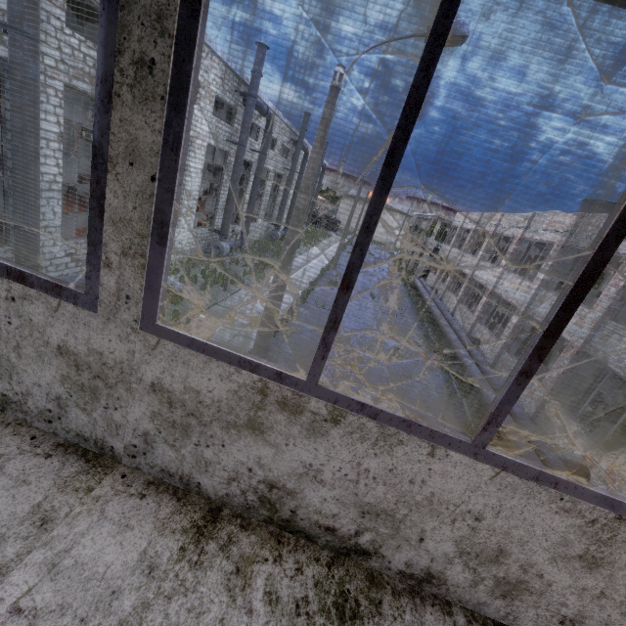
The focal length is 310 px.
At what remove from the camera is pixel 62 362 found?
1506 millimetres

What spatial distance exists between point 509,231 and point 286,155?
22832 millimetres

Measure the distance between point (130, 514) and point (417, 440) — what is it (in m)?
1.34

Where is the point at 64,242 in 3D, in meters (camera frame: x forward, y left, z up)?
(11.72, 9.32, 2.66)

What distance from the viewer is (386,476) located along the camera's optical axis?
1.37 meters

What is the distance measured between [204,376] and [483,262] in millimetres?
25389

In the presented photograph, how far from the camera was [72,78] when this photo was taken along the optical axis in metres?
9.95

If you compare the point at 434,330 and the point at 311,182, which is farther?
the point at 434,330

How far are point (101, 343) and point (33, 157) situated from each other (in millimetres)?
10595

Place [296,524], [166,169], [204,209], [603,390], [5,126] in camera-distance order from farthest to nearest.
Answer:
1. [204,209]
2. [603,390]
3. [5,126]
4. [296,524]
5. [166,169]

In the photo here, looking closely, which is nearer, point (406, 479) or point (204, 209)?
point (406, 479)

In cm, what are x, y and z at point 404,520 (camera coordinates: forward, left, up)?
(142, -42, -94)

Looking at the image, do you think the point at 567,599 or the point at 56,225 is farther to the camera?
the point at 56,225

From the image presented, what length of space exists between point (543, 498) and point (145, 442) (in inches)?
70.7

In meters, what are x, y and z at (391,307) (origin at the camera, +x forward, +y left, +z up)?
(24.56, -6.18, 0.42)

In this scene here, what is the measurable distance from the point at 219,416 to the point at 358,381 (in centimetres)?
1161

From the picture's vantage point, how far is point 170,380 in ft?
4.66

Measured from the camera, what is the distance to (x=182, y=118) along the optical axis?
1.08 meters

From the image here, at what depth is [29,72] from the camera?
25.4ft

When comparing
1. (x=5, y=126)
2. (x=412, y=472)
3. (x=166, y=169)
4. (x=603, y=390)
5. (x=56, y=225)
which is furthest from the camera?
(x=603, y=390)

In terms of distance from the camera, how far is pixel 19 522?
1.28m

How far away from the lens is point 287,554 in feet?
4.88

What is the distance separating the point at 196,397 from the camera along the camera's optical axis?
4.67ft
